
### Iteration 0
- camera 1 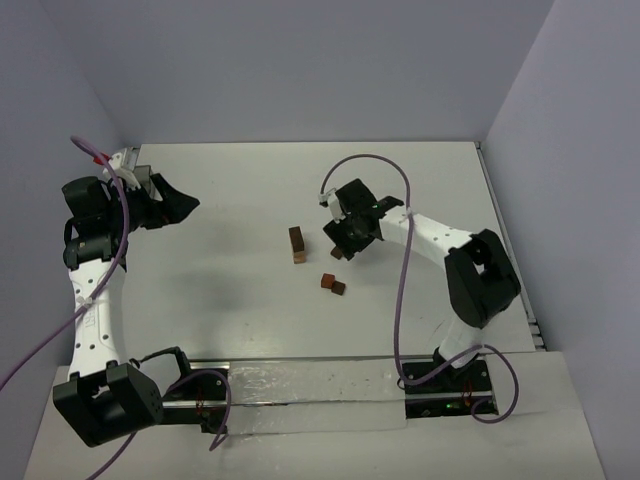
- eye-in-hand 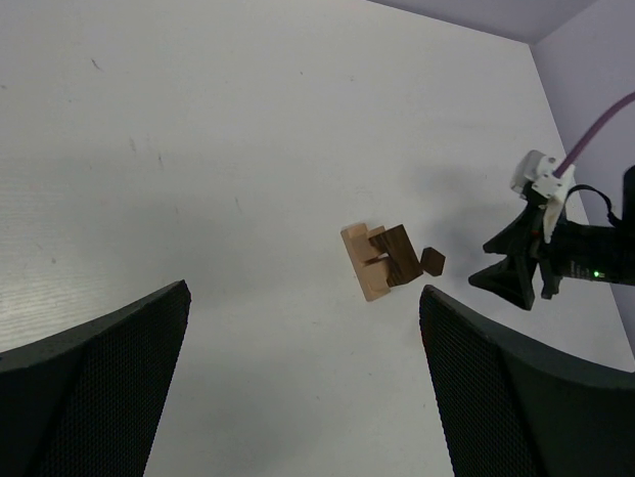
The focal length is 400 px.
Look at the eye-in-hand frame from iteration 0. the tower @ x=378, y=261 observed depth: 44.9 centimetres
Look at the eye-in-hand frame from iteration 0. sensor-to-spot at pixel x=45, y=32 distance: 37.5 centimetres

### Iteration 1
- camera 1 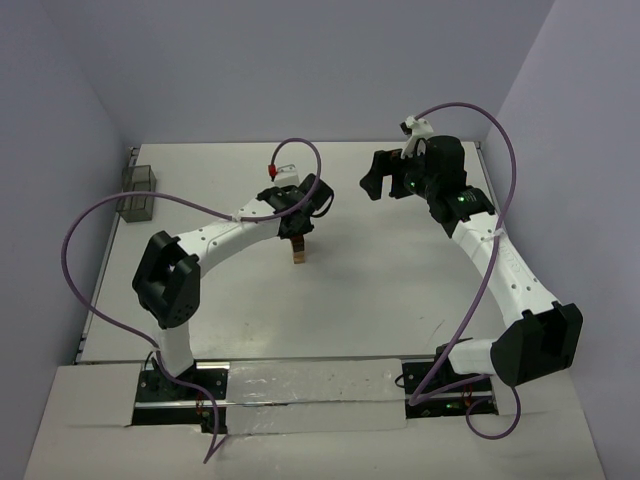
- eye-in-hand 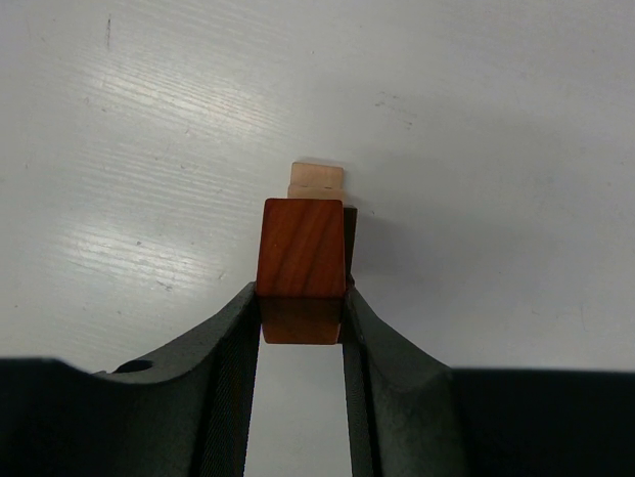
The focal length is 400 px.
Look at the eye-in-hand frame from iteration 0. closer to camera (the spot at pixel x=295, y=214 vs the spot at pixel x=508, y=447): the spot at pixel x=508, y=447
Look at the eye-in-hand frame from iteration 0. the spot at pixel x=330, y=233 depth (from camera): 47.9 centimetres
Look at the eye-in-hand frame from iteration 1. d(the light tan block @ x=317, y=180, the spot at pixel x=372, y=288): 8.1 centimetres
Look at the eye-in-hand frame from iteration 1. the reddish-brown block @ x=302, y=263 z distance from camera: 14.0 centimetres
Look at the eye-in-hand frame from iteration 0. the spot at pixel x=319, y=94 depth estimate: 52.5 centimetres
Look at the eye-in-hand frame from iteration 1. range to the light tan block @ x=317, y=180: 23.5 centimetres
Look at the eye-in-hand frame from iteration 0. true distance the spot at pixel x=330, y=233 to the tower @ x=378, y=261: 6.8 centimetres
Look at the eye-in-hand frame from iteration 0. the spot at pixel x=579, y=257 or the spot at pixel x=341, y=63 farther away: the spot at pixel x=341, y=63
